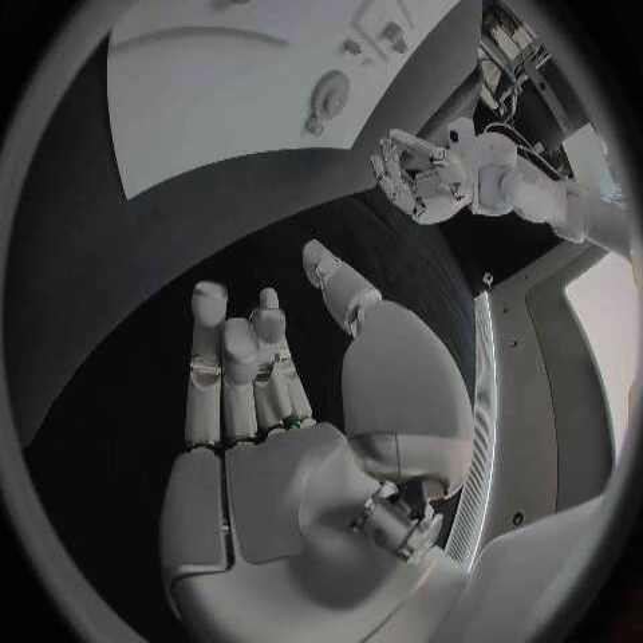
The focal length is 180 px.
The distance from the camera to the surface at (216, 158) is 15.0 centimeters.
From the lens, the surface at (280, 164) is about 23.9 centimeters away.
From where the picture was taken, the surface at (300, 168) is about 28.2 centimeters away.
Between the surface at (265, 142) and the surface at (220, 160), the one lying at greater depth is the surface at (265, 142).
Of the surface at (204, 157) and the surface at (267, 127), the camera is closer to the surface at (204, 157).
